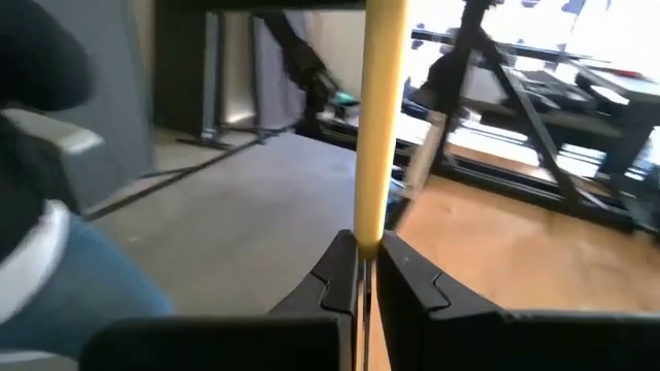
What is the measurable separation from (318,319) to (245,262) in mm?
1572

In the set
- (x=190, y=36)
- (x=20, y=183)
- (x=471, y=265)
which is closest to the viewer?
(x=471, y=265)

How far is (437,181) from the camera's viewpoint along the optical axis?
569 millimetres

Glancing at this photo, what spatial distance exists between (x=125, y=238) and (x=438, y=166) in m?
1.567

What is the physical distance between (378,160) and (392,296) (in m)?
0.034

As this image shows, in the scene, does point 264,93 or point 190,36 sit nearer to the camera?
point 190,36

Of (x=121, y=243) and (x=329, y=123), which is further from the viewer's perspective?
(x=121, y=243)

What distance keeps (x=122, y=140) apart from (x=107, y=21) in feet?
2.082

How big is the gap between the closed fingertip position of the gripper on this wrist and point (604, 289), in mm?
408

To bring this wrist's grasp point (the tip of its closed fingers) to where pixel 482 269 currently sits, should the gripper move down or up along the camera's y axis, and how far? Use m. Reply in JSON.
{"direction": "down", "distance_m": 0.078}

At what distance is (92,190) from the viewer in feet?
5.821

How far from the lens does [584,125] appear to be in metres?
0.774

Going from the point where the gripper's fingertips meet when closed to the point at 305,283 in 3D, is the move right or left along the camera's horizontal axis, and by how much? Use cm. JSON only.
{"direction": "left", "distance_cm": 1.7}

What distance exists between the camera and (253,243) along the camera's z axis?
5.372 ft

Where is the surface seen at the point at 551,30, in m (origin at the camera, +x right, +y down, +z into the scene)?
(1.664, -1.204, 2.568)

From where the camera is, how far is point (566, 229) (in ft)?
1.572

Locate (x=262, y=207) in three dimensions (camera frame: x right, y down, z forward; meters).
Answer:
(-0.426, 0.128, 1.926)

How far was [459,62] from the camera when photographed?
19.75 inches

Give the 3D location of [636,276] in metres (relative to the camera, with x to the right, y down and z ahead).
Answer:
(0.364, 0.111, 0.402)

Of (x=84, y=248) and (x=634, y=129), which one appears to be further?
(x=634, y=129)

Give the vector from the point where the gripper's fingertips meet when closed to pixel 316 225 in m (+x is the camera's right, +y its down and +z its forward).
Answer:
(-0.122, 0.198, 1.717)

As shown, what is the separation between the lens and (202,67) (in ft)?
8.465

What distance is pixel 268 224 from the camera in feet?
5.869

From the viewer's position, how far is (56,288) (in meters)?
0.557

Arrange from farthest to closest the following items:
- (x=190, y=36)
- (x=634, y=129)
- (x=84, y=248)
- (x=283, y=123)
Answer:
(x=283, y=123), (x=190, y=36), (x=634, y=129), (x=84, y=248)

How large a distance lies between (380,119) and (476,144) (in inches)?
27.24

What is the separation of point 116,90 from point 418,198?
1.959 metres
